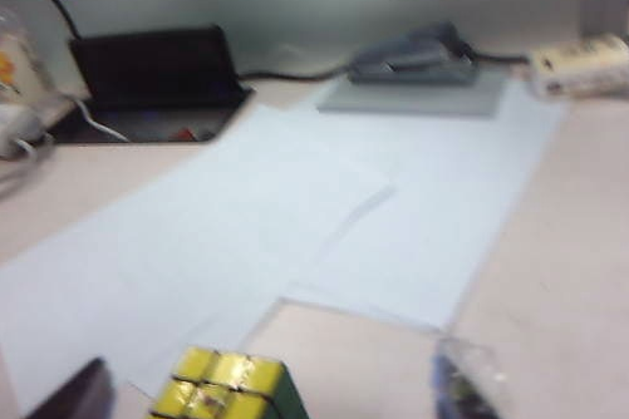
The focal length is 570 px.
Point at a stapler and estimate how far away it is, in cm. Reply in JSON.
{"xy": [432, 57], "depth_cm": 56.9}
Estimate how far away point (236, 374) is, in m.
0.280
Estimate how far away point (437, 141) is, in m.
0.500
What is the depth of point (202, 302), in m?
0.406
